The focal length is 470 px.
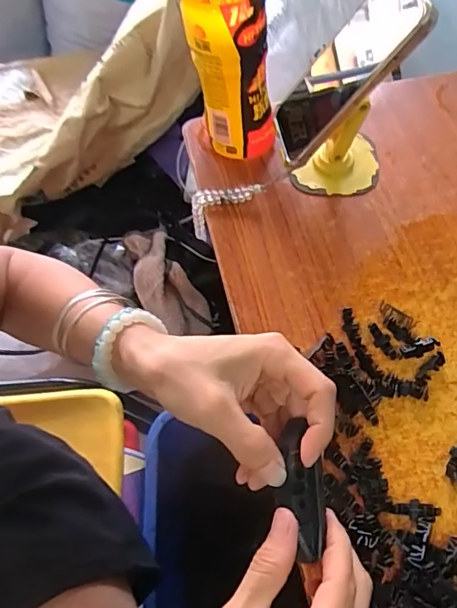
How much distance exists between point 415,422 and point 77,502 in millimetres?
290

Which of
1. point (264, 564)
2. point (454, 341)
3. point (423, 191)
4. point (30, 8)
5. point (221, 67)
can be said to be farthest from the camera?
point (30, 8)

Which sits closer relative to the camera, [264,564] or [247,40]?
[264,564]

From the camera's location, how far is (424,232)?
414 mm

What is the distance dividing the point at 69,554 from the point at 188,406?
0.716 feet

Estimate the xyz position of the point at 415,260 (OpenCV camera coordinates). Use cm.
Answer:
(17.2, -4.0, 40.2)

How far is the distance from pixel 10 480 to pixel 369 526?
0.283 m

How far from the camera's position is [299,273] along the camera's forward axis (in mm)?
416

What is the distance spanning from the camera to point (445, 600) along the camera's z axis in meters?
0.260

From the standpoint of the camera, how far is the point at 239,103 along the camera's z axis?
1.418 feet

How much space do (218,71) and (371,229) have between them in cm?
19.0

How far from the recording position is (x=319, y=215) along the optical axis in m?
0.443

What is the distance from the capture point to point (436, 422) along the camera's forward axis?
0.332 metres

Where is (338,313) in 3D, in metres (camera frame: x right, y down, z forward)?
(0.097, 0.008, 0.389)

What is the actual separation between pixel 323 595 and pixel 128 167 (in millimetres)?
862

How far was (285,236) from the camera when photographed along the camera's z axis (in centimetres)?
43.8

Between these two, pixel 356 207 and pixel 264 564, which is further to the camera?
pixel 356 207

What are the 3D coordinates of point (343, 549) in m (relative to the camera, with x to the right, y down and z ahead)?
(0.059, 0.123, 0.225)

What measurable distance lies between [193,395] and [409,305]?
22.0 cm

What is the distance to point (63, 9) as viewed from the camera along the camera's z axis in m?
1.113

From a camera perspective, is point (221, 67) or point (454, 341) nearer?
point (454, 341)

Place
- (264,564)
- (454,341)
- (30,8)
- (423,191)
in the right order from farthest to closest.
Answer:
(30,8) > (423,191) > (454,341) > (264,564)

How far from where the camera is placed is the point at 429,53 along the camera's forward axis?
943 mm
